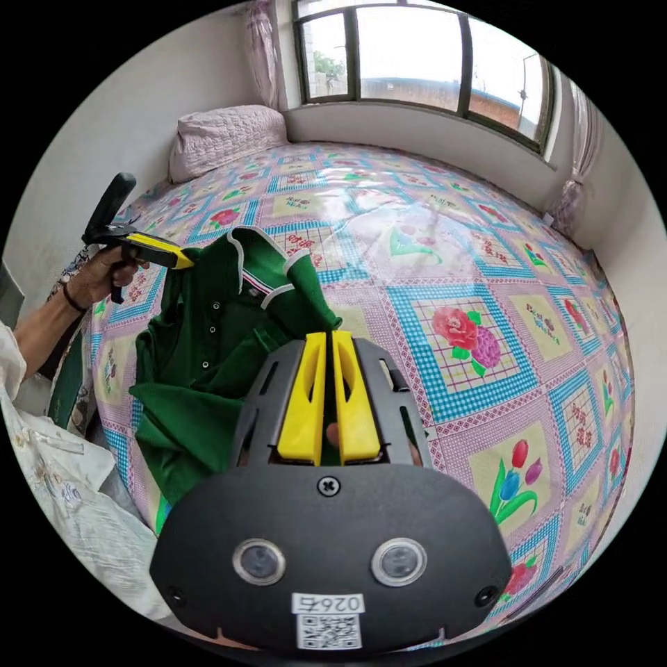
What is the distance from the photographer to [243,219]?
0.504m

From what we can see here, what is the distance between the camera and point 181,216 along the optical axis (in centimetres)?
61.4

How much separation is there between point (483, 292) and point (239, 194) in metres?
0.929

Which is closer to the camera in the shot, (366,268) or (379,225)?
(366,268)

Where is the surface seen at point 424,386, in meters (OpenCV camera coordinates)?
(0.124, 0.070, 0.248)

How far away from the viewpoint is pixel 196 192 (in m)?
0.788

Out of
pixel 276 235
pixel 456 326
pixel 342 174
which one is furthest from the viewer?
pixel 342 174

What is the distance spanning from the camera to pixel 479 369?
25.4 centimetres

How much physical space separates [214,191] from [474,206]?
48.32 inches

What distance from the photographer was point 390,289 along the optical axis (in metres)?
0.335

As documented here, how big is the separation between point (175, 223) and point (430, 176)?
1242mm

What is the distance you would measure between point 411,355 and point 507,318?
0.803ft

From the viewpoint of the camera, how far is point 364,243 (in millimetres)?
406

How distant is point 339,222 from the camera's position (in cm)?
45.6

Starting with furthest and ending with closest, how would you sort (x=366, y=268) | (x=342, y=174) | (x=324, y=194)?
1. (x=342, y=174)
2. (x=324, y=194)
3. (x=366, y=268)

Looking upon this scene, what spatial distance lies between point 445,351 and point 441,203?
0.606 m

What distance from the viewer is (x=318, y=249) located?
400mm

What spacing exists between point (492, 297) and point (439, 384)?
249mm

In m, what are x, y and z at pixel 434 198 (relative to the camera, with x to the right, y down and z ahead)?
(0.376, -0.516, 0.568)

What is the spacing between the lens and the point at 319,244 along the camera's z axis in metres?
0.407

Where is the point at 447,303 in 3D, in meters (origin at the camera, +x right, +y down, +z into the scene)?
(0.206, -0.058, 0.318)

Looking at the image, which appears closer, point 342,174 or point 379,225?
point 379,225

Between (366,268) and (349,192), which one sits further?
(349,192)
